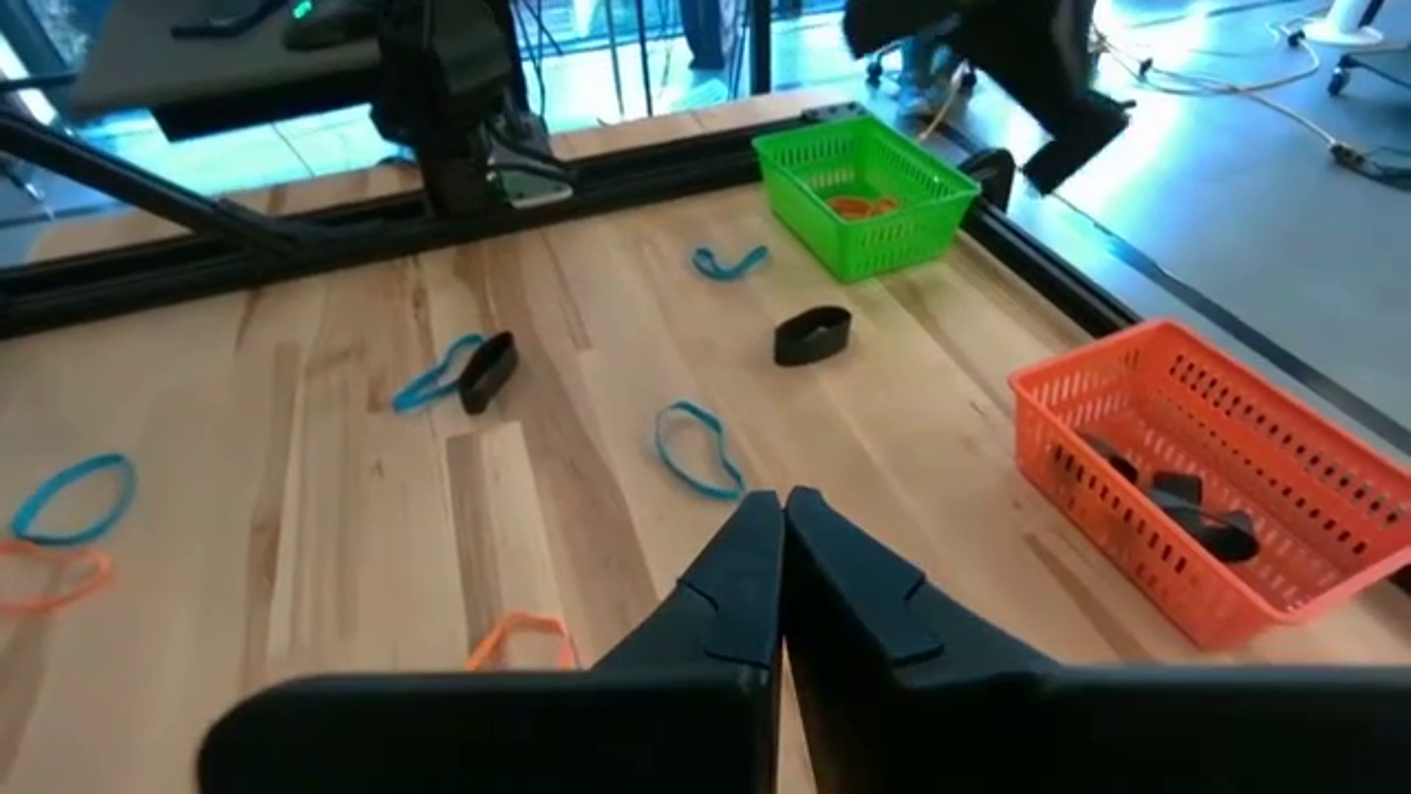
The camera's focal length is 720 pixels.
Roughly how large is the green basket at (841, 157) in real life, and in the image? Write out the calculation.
Real size: about 13.4 cm
Edges: (779, 216), (956, 170)
Size in the image = sqrt((956 - 779)^2 + (216 - 170)^2) = 183 px
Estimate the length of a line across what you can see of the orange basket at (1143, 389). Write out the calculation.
Real size: about 15.3 cm
Edges: (1087, 347), (1343, 599)
Size in the image = sqrt((1343 - 1087)^2 + (599 - 347)^2) = 359 px
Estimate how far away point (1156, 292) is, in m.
1.852
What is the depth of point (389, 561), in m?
0.358
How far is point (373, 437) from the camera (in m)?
0.421
